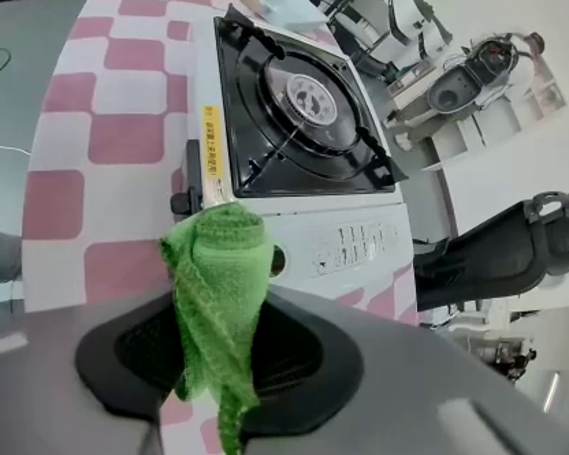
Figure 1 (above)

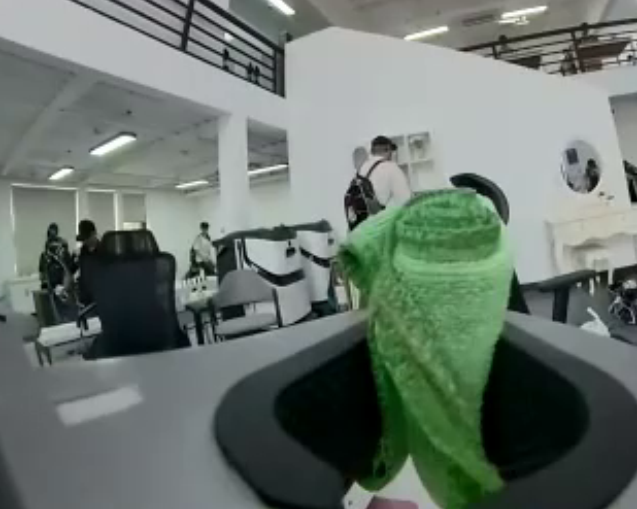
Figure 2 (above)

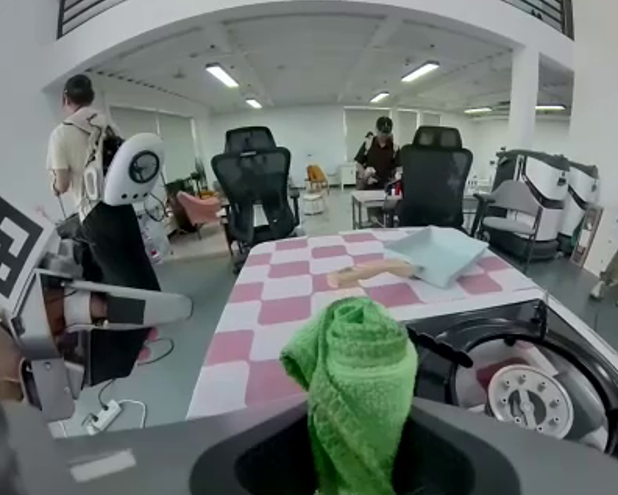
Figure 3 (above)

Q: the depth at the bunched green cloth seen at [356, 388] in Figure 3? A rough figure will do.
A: 7 cm.
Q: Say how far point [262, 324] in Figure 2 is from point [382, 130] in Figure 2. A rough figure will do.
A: 229 cm.
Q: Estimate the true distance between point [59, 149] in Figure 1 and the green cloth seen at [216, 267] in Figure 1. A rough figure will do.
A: 22 cm.
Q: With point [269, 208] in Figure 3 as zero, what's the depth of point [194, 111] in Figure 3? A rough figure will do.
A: 363 cm.
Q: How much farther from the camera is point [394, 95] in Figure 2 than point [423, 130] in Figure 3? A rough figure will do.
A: 163 cm.
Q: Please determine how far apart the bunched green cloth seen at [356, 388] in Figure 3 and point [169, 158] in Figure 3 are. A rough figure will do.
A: 612 cm.
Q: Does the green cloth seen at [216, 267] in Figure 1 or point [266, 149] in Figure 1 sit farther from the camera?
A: Point [266, 149] in Figure 1.
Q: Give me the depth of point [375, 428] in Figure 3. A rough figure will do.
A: 6 cm.
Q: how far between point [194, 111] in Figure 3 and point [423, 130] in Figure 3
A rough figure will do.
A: 585 cm.
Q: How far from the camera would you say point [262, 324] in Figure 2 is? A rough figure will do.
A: 240 cm.
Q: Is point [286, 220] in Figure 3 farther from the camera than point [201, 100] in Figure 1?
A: Yep.
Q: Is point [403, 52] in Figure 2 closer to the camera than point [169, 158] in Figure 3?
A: Yep.
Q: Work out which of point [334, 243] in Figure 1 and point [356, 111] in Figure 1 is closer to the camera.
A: Point [334, 243] in Figure 1.
